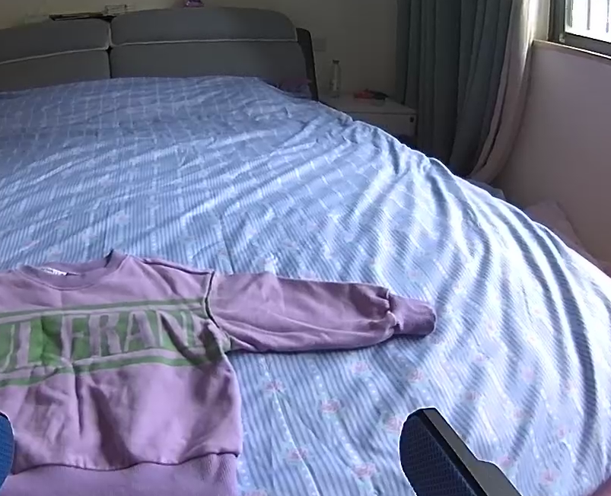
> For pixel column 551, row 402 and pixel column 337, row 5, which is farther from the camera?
Pixel column 337, row 5 is the farther one.
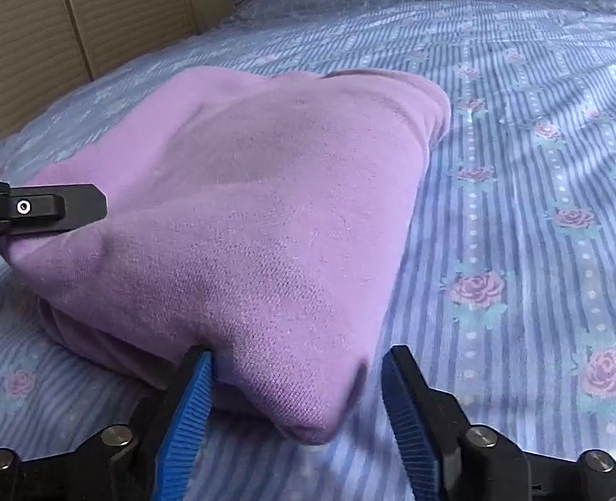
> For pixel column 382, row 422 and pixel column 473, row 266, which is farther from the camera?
Pixel column 473, row 266 is the farther one.
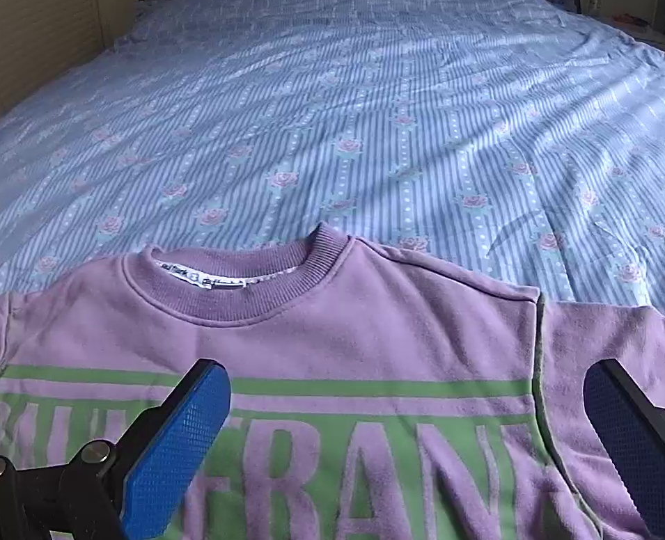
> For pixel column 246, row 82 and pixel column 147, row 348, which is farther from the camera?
Pixel column 246, row 82 is the farther one.
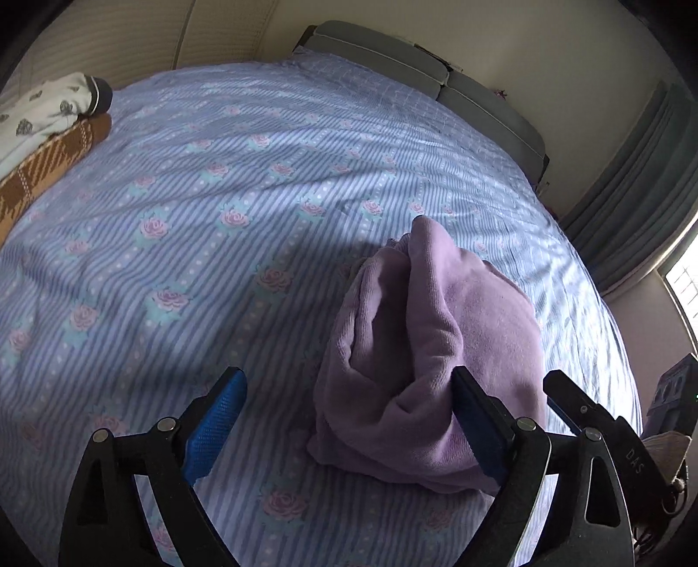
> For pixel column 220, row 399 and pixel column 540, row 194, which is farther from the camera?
Pixel column 540, row 194 is the farther one.
